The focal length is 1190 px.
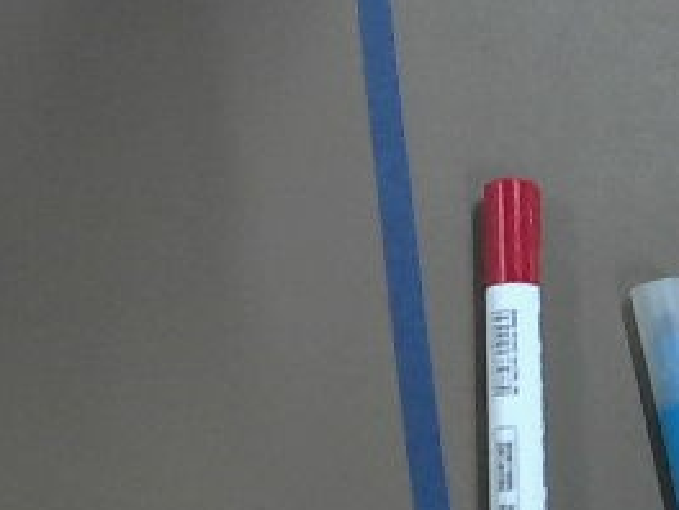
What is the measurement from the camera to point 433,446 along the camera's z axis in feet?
1.091

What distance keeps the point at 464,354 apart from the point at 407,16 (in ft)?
0.344

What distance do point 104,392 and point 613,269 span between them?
15.0cm

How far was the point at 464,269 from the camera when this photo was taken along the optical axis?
1.133ft

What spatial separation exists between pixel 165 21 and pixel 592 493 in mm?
187

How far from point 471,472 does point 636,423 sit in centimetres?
4.8

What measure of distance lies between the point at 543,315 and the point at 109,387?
0.126 meters

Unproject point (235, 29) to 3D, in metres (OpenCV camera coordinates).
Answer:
(-0.032, -0.068, 0.365)

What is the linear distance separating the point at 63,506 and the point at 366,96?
0.148 metres

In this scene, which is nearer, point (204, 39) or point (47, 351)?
point (47, 351)

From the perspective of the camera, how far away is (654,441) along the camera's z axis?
1.091 ft

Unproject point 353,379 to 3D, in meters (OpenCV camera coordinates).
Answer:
(0.004, 0.035, 0.338)

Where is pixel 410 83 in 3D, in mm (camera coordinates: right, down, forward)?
(21, -51, 360)

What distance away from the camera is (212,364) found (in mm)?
339

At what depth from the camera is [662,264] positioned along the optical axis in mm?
345

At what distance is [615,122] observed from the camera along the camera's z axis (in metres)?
0.356

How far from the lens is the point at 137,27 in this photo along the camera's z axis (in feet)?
1.197

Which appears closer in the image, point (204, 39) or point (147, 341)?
point (147, 341)

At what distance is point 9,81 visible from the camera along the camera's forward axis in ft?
1.185

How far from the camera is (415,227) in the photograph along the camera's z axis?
1.143 feet
